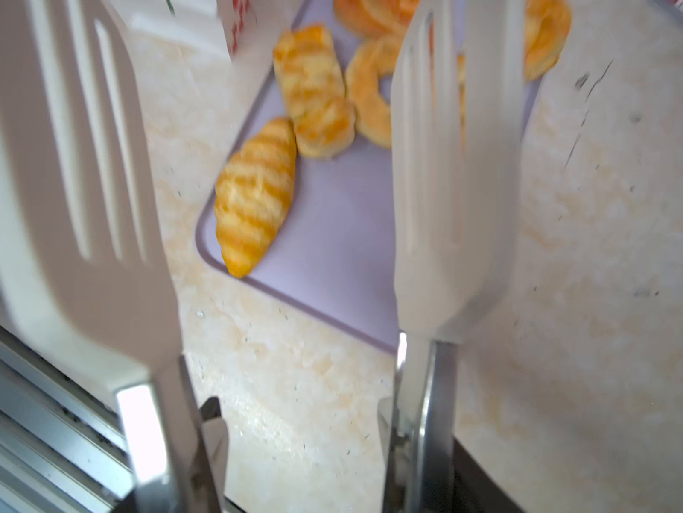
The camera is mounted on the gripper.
The sideways correction needed to align the end effector with the striped croissant is 4.3 cm left.
The approach depth from the fingertips to the golden pastry at [305, 63] is about 23.5 cm.
To face the golden pastry at [305, 63] head-on, the arm should shift in its camera frame up.
The up/down move of the end effector in its own frame that lines it up with the striped croissant is 2.6 cm up.
